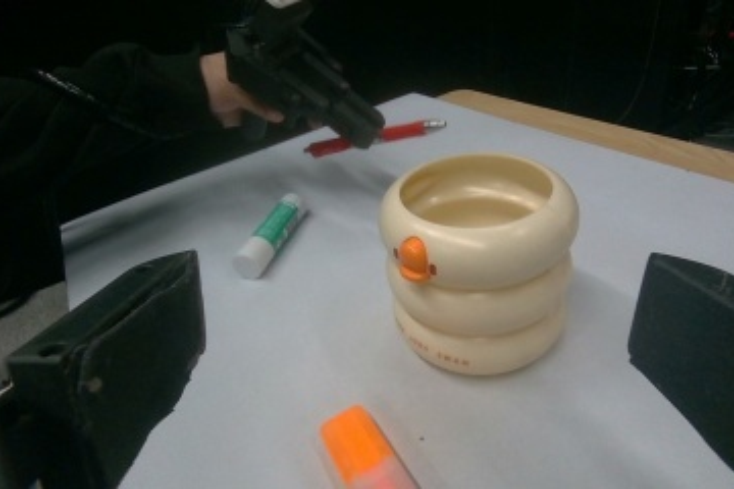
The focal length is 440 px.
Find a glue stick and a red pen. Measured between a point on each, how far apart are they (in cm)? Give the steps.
Glue stick: at (255, 255), depth ≈ 35.1 cm
Red pen: at (410, 129), depth ≈ 34.0 cm
Offset across the image ≈ 15.6 cm
Depth offset = 35.1 − 34.0 = 1.1 cm
Total distance = √(offset across the image² + depth offset²) = √(15.6² + 1.1²) = 15.6 cm
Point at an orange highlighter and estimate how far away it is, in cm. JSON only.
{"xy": [365, 461], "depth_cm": 20.6}
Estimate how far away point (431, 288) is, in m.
0.22
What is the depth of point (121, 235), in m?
0.46
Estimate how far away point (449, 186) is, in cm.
27.6
